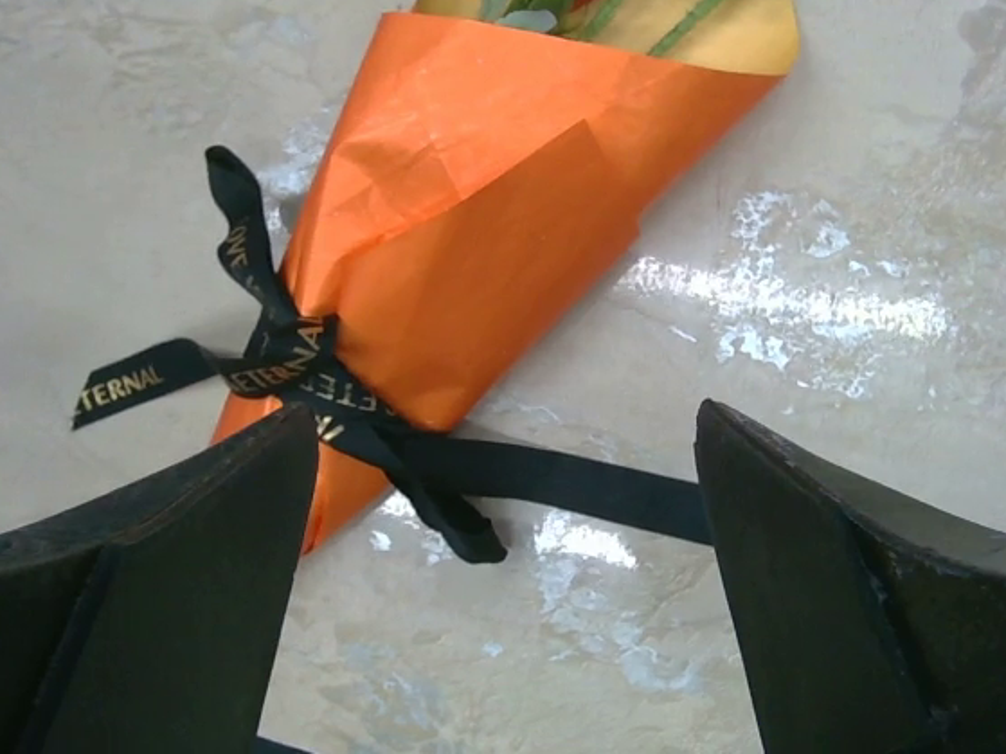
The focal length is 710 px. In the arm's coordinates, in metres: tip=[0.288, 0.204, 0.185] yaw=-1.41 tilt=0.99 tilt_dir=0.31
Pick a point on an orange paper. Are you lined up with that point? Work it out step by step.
Orange paper: pixel (495, 161)
Spot straight below the gripper: (593, 409)
Offset right in the picture ≈ -0.026 m
Offset up in the picture ≈ 0.089 m
Picture right, in the arm's axes = (cos(yaw), sin(yaw)) = (cos(-1.41), sin(-1.41)) = (0.160, -0.987)
Picture up, in the arm's axes = (-sin(yaw), cos(yaw)) = (0.987, 0.160)
Move = offset right * picture right + offset up * picture up = -0.026 * (0.160, -0.987) + 0.089 * (0.987, 0.160) = (0.084, 0.040) m
Goal = tip + move = (0.288, 0.204) + (0.084, 0.040) = (0.372, 0.244) m
Length of the move = sqrt(0.084^2 + 0.040^2) = 0.093 m
Lined up (within 0.02 m)? 0.093 >= 0.02, so no
